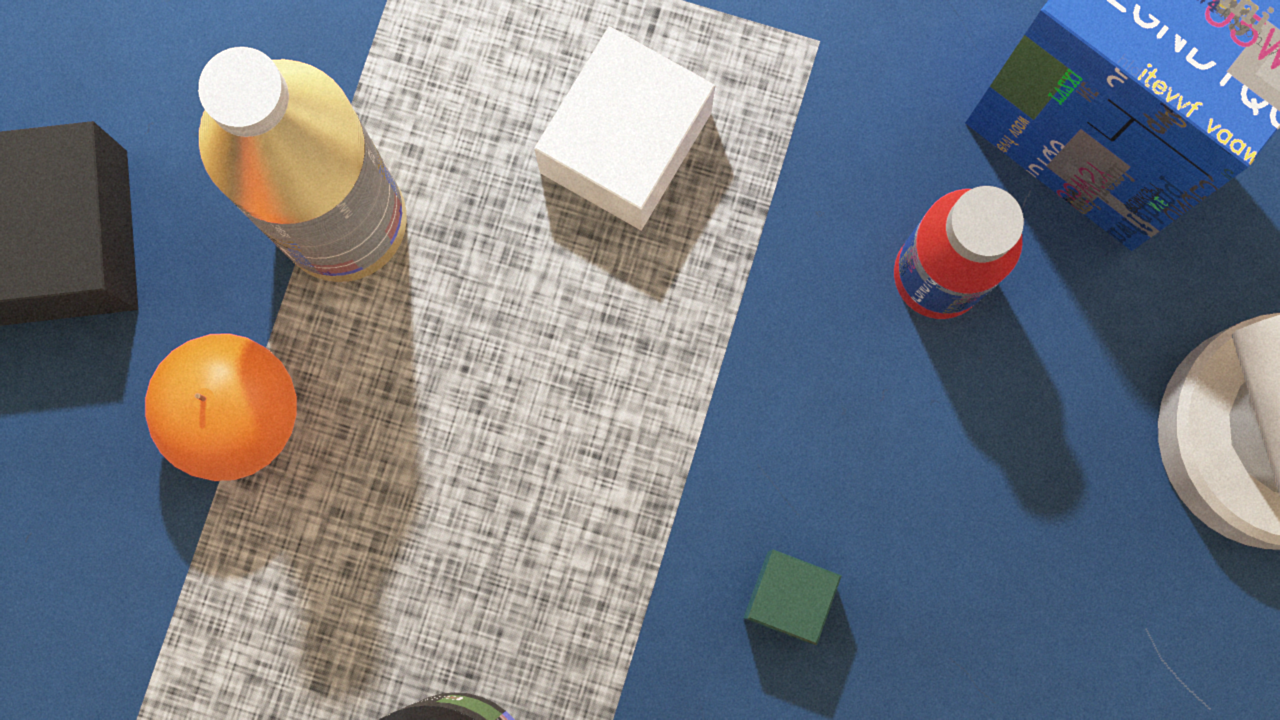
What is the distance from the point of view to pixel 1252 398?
681 mm

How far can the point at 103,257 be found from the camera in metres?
0.733

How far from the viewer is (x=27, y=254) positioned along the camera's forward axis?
2.398 feet

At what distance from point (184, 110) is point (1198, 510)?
0.523m

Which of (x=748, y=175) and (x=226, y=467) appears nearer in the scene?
(x=226, y=467)

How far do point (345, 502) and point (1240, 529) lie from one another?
414 millimetres

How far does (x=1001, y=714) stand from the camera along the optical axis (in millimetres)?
750

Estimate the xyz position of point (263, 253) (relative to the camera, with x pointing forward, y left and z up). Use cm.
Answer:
(78.3, 18.3, 5.2)

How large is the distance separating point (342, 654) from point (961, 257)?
1.106ft

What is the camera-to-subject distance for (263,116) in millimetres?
584

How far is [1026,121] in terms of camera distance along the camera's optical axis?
0.740m

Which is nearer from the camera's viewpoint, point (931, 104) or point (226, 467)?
point (226, 467)

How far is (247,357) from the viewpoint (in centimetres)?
72.2

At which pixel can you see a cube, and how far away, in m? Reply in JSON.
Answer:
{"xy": [792, 597], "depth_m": 0.725}

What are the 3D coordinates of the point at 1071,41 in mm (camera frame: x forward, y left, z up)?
(645, -173, 128)

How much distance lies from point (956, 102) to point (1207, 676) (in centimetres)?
29.8

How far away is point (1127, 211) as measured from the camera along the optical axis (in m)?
0.746
